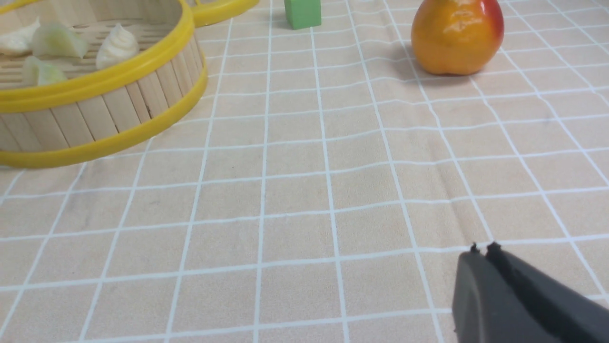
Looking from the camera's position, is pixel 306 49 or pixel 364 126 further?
pixel 306 49

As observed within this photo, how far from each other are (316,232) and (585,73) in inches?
11.91

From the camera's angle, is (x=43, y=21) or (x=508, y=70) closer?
(x=508, y=70)

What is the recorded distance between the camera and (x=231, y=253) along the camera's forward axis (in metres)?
0.275

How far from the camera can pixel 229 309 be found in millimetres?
246

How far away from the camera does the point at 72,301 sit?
25.8 cm

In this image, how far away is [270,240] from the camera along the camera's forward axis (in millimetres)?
280

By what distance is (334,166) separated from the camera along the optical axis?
0.327 metres

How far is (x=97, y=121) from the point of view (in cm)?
33.9

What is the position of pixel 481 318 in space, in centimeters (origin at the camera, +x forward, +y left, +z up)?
(8.4, -3.2, -2.7)

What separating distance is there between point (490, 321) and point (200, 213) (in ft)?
0.808

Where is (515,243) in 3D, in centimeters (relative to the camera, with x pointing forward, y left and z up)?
(26.6, -12.4, -3.9)

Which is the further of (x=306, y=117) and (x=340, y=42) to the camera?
(x=340, y=42)

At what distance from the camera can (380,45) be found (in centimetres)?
45.8

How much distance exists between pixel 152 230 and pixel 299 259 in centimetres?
10.5

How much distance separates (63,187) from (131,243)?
0.299 ft

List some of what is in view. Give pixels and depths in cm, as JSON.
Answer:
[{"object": "steamer", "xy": [110, 112], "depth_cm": 34.1}]

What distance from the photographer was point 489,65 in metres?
0.416
